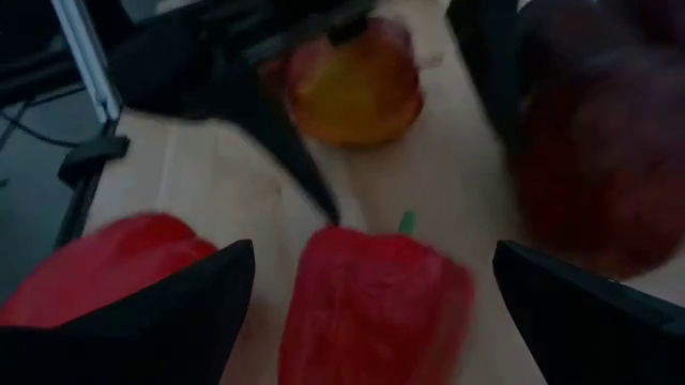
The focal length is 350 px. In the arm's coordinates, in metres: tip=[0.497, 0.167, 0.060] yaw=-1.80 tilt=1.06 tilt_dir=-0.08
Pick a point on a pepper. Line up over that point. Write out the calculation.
Pepper: pixel (375, 310)
Going straight down, the gripper lands at: (387, 275)
Offset right in the picture: about -0.006 m
Offset up in the picture: about -0.012 m
Picture right, in the arm's axes = (cos(yaw), sin(yaw)) = (cos(-1.80), sin(-1.80)) = (-0.227, -0.974)
Picture up, in the arm's axes = (-sin(yaw), cos(yaw)) = (0.974, -0.227)
Move = offset right * picture right + offset up * picture up = -0.006 * (-0.227, -0.974) + (-0.012) * (0.974, -0.227) = (-0.010, 0.009) m
Target = tip + move = (0.497, 0.167) + (-0.010, 0.009) = (0.487, 0.176) m
Distance to move = sqrt((-0.010)^2 + 0.009^2) = 0.013 m
Lined up already (within 0.02 m)? 0.013 < 0.02, so yes
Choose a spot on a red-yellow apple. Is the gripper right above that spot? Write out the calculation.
Red-yellow apple: pixel (353, 92)
Going straight down, the gripper lands at: (387, 275)
Offset right in the picture: about -0.010 m
Offset up in the picture: about 0.110 m
Picture right, in the arm's axes = (cos(yaw), sin(yaw)) = (cos(-1.80), sin(-1.80)) = (-0.227, -0.974)
Picture up, in the arm's axes = (-sin(yaw), cos(yaw)) = (0.974, -0.227)
Move = offset right * picture right + offset up * picture up = -0.010 * (-0.227, -0.974) + 0.110 * (0.974, -0.227) = (0.109, -0.015) m
Target = tip + move = (0.497, 0.167) + (0.109, -0.015) = (0.606, 0.152) m
Distance to move = sqrt(0.109^2 + (-0.015)^2) = 0.110 m
Lined up (within 0.02 m)? 0.110 >= 0.02, so no
